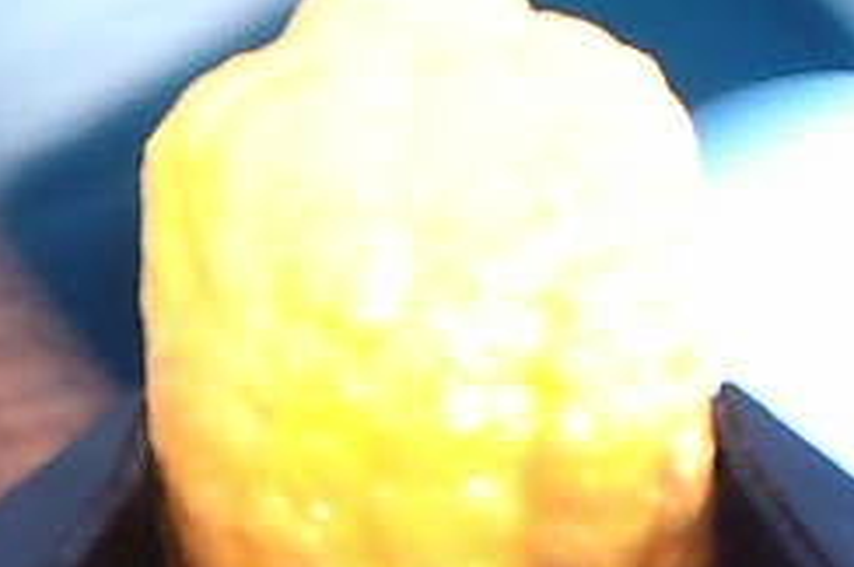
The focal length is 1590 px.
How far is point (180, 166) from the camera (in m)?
0.101
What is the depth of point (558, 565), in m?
0.092
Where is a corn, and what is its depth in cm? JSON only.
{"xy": [432, 418], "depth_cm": 8.9}
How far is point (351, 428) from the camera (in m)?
0.090
